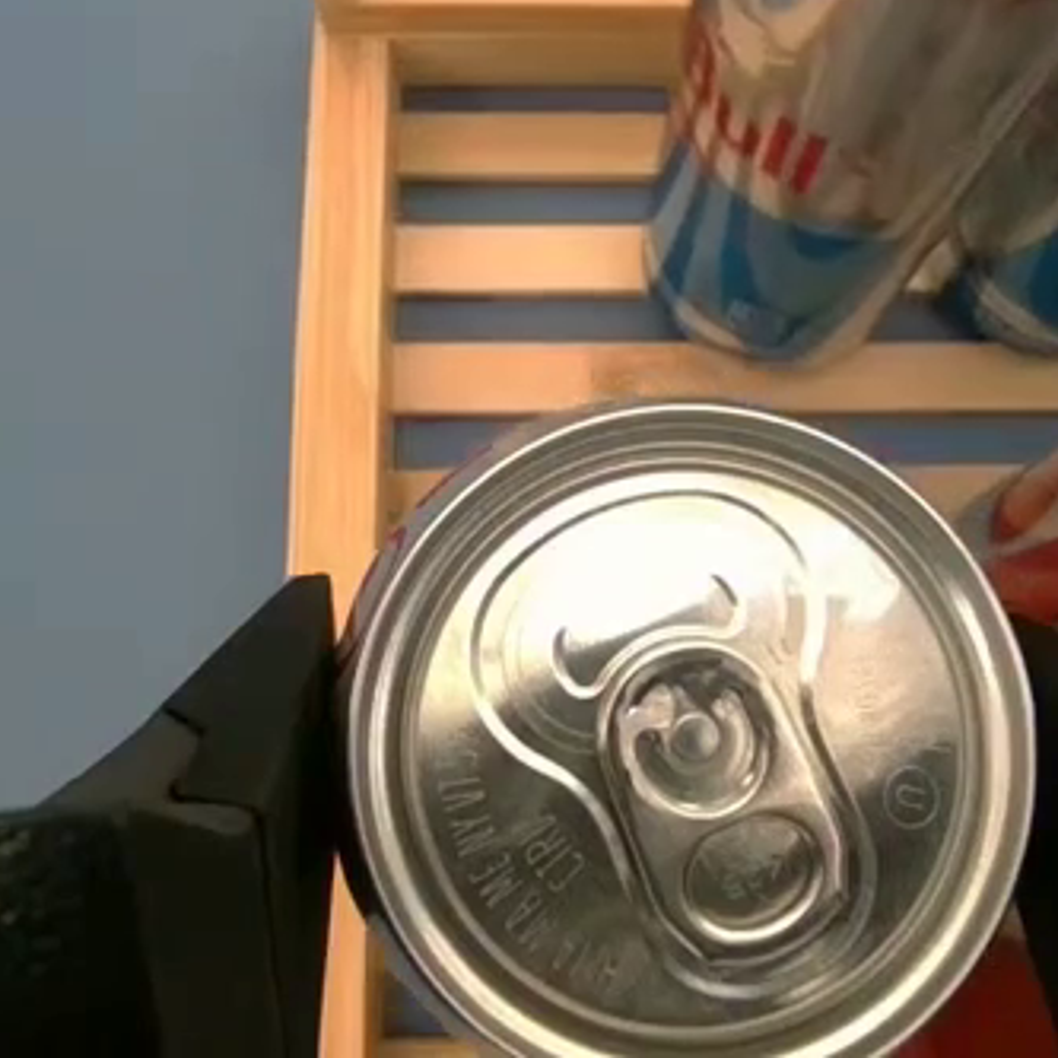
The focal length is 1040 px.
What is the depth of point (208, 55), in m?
0.24
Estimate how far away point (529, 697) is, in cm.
8.1
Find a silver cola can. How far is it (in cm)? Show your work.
Position in the image: (691, 706)
Edges: (347, 733), (1030, 726)
Size in the image = √((1030 - 347)² + (733 - 726)²) = 683 px
Actual size ≈ 5.4 cm
Distance from the camera = focal length · actual size / size in the image = 1040 · 5.4 / 683 = 8.2 cm
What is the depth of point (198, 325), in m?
0.23
